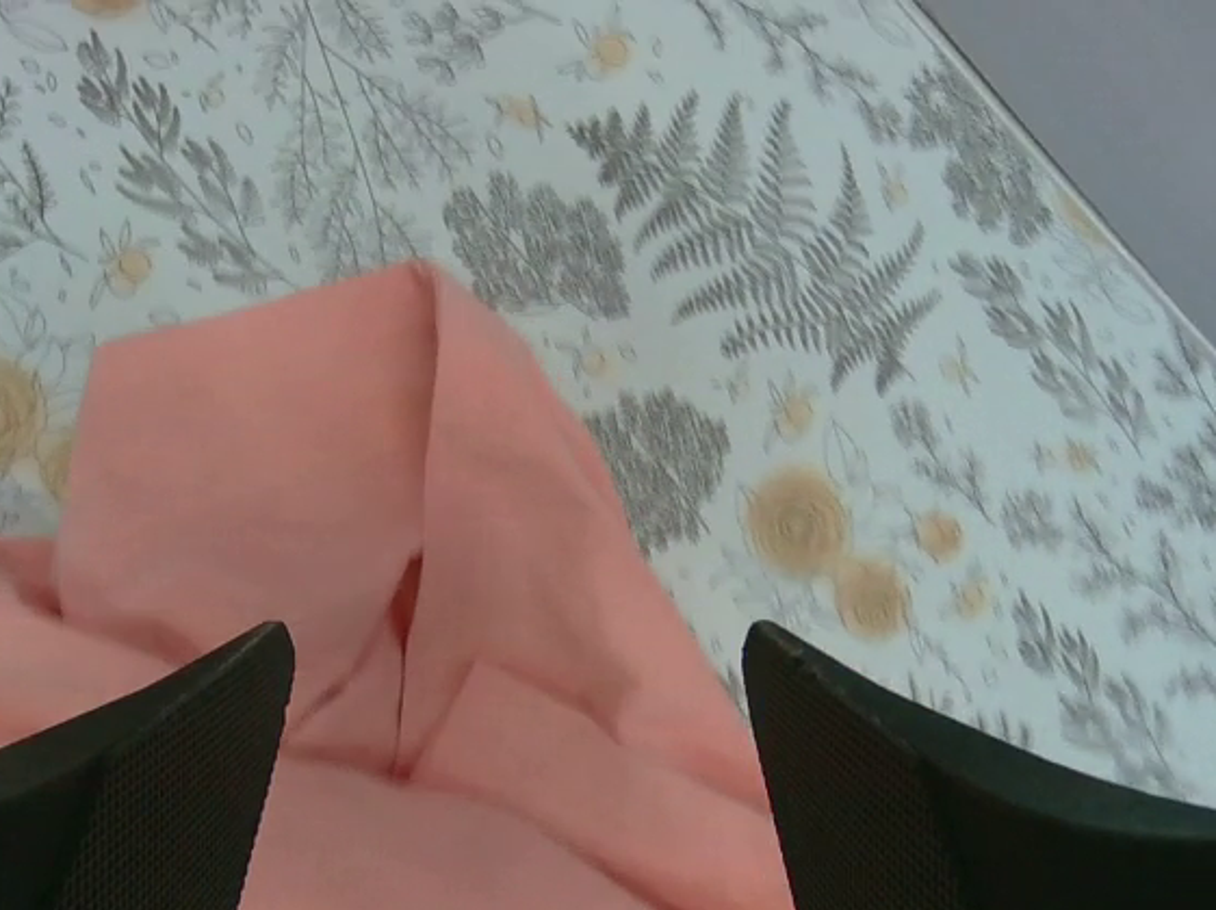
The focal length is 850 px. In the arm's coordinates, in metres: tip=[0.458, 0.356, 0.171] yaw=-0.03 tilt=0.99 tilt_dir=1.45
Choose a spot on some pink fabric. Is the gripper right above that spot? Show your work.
Pink fabric: at (514, 843)
Spot straight below the gripper: (465, 632)
Offset right in the picture ≈ 0.013 m
Offset up in the picture ≈ -0.063 m
Picture right, in the arm's axes = (cos(yaw), sin(yaw)) = (cos(-0.03), sin(-0.03)) = (1.000, -0.030)
Picture up, in the arm's axes = (-sin(yaw), cos(yaw)) = (0.030, 1.000)
Move = offset right × picture right + offset up × picture up = 0.013 × (1.000, -0.030) + (-0.063) × (0.030, 1.000) = (0.011, -0.063) m
Goal = tip + move = (0.458, 0.356) + (0.011, -0.063) = (0.469, 0.293) m
Distance to move = √(0.011² + (-0.063)²) = 0.064 m
Lined up (within 0.02 m)? 0.064 ≥ 0.02, so no
